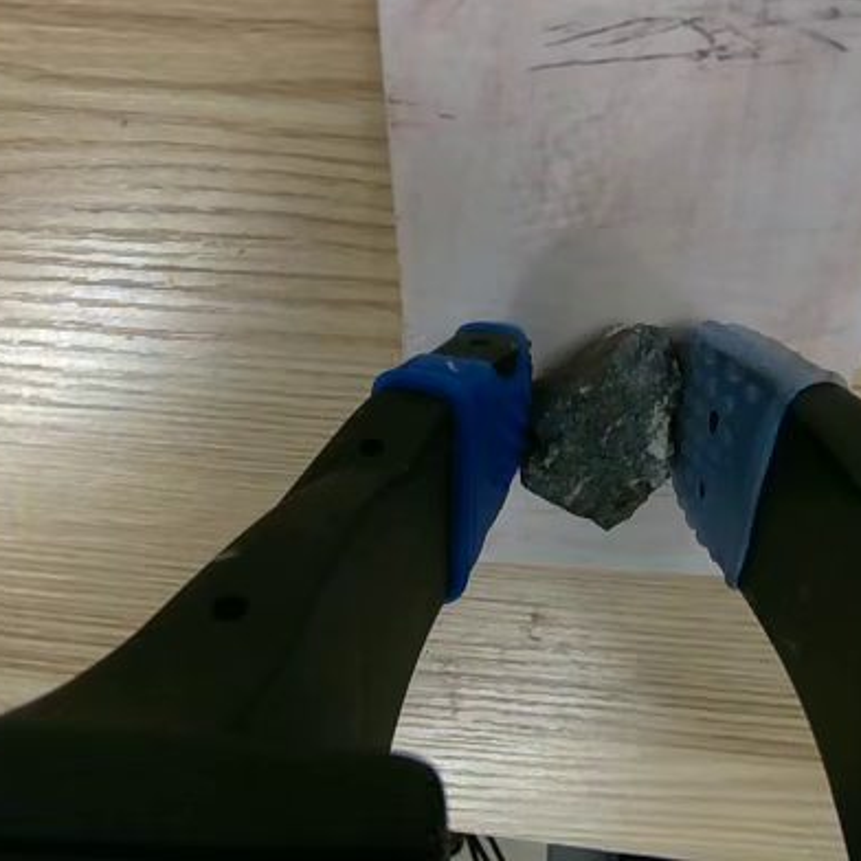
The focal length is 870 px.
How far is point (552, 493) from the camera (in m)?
0.133
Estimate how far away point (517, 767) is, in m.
0.175
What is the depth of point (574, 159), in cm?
10.3
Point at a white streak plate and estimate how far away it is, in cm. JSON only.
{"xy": [673, 181], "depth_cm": 10.3}
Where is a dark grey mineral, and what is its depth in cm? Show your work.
Position in the image: (605, 429)
Opposite edges: (533, 413), (667, 433)
Size in pixels = √((667 − 533)² + (433 − 413)²) = 135 px
Actual size ≈ 2.0 cm
Depth = focal length × actual size ÷ size in pixels = 870 × 2.0 ÷ 135 = 12.9 cm
